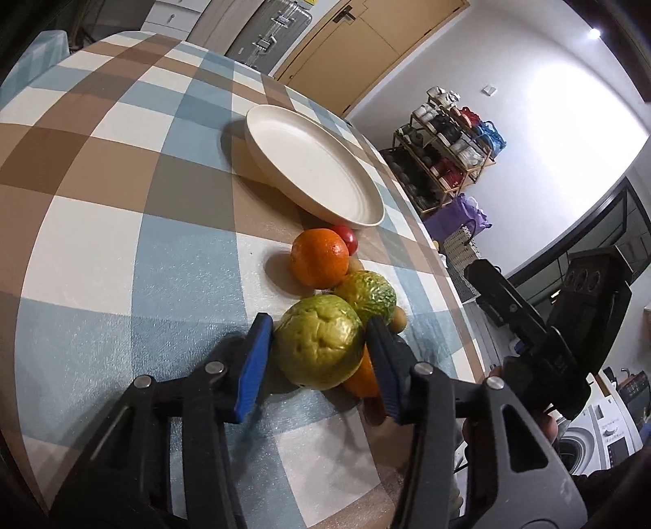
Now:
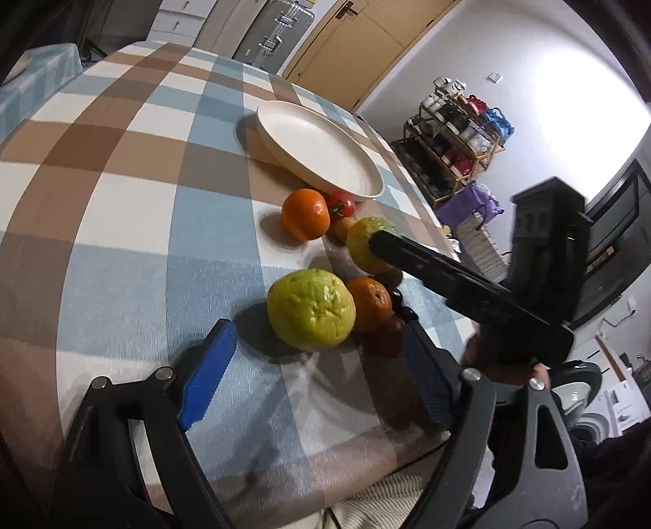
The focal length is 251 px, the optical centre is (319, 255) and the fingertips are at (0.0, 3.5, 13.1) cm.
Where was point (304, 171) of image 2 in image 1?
[297, 193]
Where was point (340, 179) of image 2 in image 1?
[337, 202]
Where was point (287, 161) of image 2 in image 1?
[277, 180]
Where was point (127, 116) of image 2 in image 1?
[94, 118]
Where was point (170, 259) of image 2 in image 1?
[135, 321]
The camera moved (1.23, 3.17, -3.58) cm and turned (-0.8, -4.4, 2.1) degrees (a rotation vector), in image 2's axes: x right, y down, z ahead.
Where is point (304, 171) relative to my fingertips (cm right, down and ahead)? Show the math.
Same point in image 1: (297, 193)
Lens distortion: too large to triangulate
Depth ≈ 24.2 cm
Right of the camera ≈ -1.5 cm
Down from the camera ≈ -8.4 cm
Offset = (right, down, depth) - fingertips = (-1.5, -8.4, 24.2) - (0.0, 3.5, 13.1) = (-1.5, -11.9, 11.1) cm
Between the fingers? no
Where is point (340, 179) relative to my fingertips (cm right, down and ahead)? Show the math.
Same point in image 1: (337, 202)
Lens distortion: too large to triangulate
Depth ≈ 32.8 cm
Right of the camera ≈ 2.9 cm
Down from the camera ≈ -10.3 cm
Offset = (right, down, depth) - fingertips = (2.9, -10.3, 32.8) - (0.0, 3.5, 13.1) = (2.9, -13.8, 19.7) cm
Between the fingers? no
